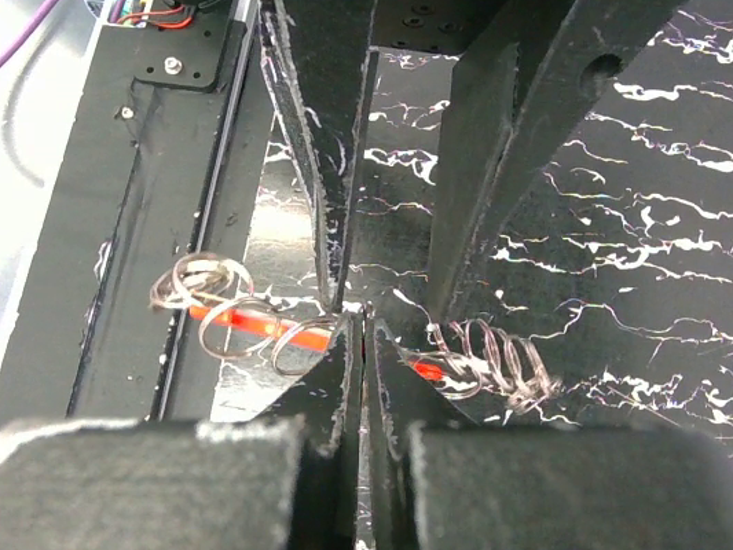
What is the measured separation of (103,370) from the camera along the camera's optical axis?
0.396 metres

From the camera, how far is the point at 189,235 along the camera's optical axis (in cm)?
41.8

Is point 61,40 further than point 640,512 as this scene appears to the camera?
Yes

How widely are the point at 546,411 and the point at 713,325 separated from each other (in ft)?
0.467

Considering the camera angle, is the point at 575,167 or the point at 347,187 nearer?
the point at 347,187

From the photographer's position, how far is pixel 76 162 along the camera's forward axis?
429 millimetres

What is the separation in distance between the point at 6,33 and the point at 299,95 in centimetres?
50.0

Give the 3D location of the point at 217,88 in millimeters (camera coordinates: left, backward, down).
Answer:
(123, -442, -155)

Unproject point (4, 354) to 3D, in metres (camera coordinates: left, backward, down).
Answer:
(0.268, -0.399, 0.059)

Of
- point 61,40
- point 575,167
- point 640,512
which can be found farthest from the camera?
point 61,40

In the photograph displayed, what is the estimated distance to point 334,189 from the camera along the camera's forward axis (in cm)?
11.9

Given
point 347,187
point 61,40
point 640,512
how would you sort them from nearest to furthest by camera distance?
point 640,512, point 347,187, point 61,40

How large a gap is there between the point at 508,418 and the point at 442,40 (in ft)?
0.990

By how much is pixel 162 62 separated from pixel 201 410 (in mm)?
283

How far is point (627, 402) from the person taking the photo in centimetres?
38.5

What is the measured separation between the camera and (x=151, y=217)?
42.0 cm

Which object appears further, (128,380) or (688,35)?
(688,35)

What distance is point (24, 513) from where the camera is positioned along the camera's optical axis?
0.104 ft

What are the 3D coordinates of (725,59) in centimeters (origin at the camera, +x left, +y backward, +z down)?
(-30.1, -44.0, -18.1)

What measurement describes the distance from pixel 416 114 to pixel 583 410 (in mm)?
260

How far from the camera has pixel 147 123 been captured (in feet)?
1.426

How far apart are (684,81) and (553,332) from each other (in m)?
0.242

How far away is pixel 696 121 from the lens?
0.429 metres
